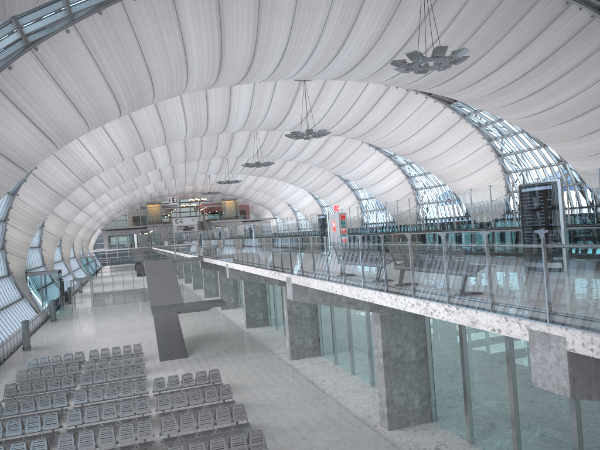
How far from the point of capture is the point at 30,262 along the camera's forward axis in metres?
53.3

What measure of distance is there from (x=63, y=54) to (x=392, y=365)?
66.3 ft

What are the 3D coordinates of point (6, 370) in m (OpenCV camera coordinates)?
(-15.49, 7.64, 27.38)

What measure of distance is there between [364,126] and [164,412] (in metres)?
40.9

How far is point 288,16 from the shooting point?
2812 centimetres

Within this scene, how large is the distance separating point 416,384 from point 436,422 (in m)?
1.36

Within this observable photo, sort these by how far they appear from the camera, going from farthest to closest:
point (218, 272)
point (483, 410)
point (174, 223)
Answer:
point (218, 272) > point (174, 223) > point (483, 410)

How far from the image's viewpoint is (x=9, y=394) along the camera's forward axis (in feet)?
68.3

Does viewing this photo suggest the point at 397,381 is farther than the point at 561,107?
No

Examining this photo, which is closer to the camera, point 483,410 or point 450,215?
point 483,410

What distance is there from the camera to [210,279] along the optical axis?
177 feet

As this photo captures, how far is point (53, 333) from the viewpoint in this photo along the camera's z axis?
37.9 m

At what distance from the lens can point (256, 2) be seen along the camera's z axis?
26.5 metres

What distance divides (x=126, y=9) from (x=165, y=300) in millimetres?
14284

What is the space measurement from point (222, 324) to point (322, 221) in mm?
17496

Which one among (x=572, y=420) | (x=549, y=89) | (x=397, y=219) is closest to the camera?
(x=572, y=420)

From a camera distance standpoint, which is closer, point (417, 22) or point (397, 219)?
point (397, 219)

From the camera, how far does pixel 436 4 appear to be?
29829mm

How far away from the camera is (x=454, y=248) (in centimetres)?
741

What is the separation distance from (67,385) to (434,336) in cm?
1514

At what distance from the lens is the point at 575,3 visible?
3075 centimetres

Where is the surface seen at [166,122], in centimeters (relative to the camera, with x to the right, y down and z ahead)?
(-1164, -894, 4518)

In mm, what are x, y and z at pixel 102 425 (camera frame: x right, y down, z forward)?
(-6378, 6473, 16810)
